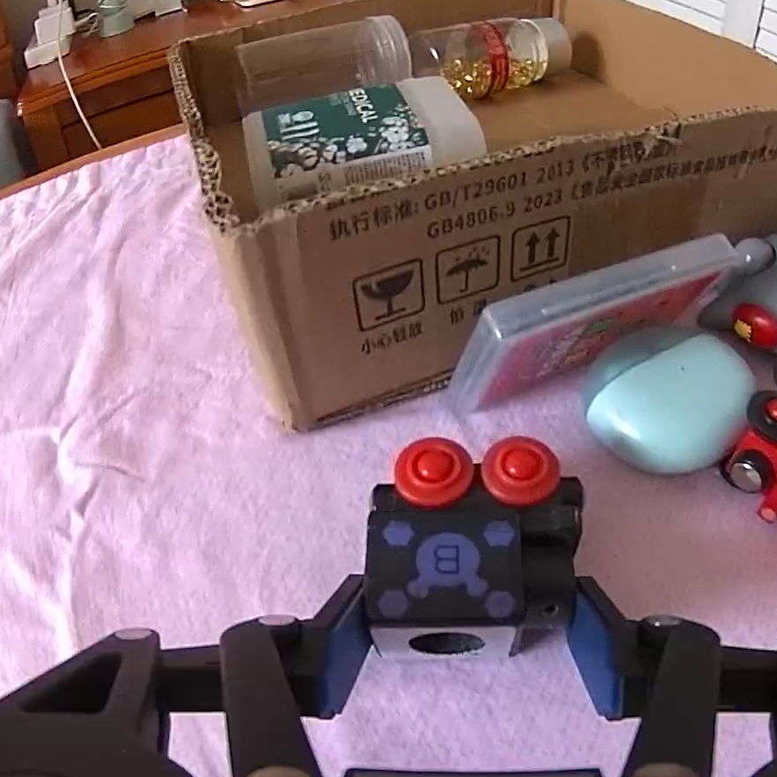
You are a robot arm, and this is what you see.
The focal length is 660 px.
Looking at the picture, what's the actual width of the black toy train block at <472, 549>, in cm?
Just about 4.5 cm.
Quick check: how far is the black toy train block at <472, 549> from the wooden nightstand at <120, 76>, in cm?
About 84.9 cm.
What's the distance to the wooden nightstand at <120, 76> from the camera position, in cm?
Somewhere near 66.3 cm.
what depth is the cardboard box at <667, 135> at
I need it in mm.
About 180 mm.
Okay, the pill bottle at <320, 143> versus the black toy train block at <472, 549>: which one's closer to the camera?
Pretty sure it's the black toy train block.
